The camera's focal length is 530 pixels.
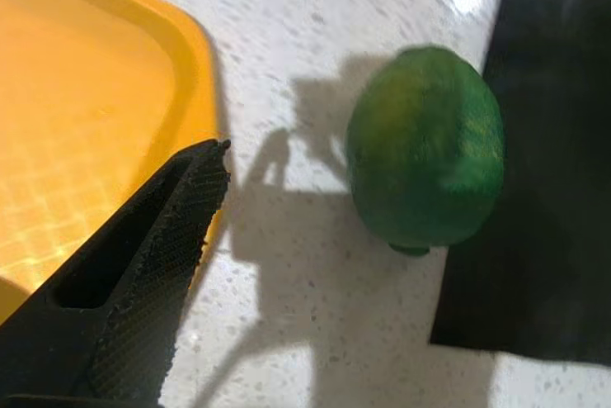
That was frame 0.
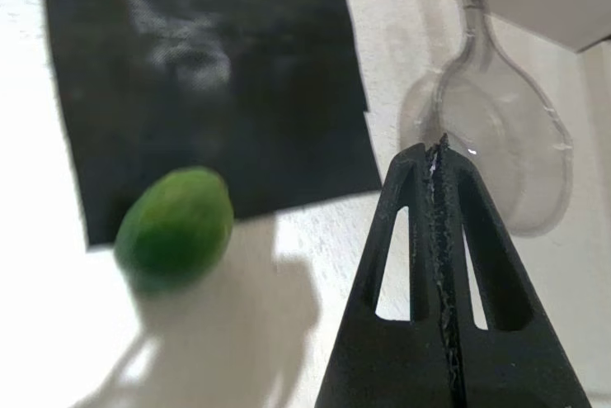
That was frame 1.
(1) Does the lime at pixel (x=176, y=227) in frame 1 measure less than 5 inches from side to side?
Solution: yep
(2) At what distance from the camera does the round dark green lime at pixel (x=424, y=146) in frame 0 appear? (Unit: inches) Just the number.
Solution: 7.6
